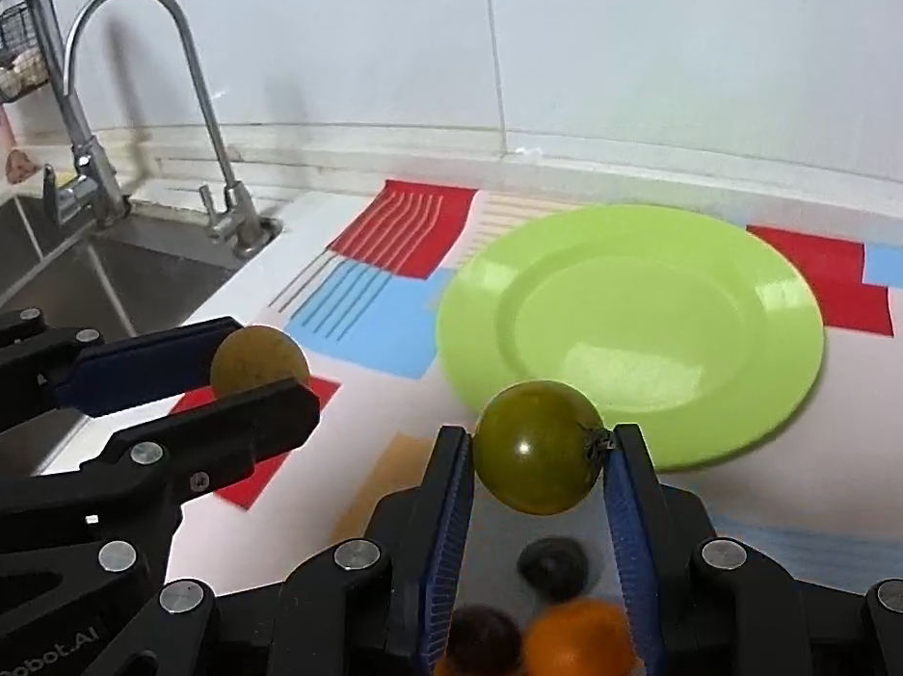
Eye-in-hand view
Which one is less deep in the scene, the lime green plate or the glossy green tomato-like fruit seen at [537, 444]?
The glossy green tomato-like fruit.
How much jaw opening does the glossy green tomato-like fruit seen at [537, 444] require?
2.6 cm.
